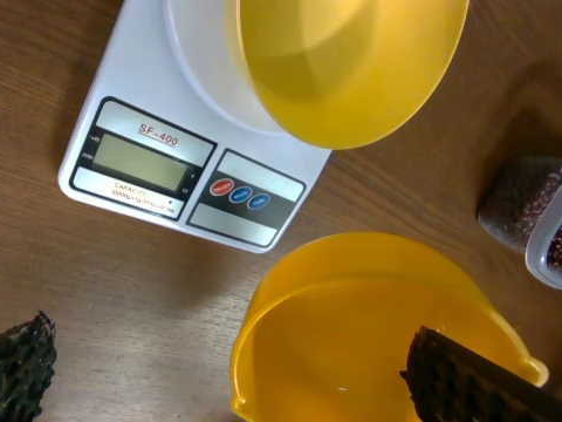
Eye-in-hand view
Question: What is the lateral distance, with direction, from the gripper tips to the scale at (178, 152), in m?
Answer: About 0.033 meters to the left.

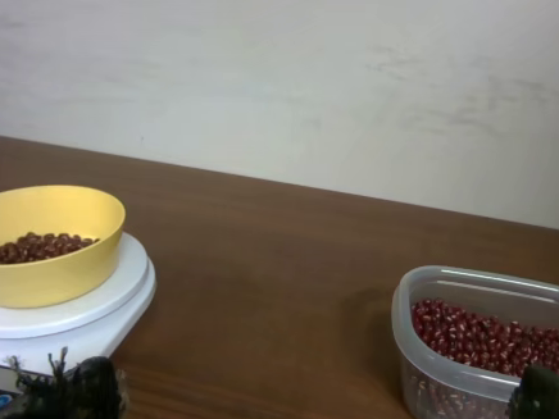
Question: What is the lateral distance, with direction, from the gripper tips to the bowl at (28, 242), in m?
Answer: About 0.240 meters to the left.

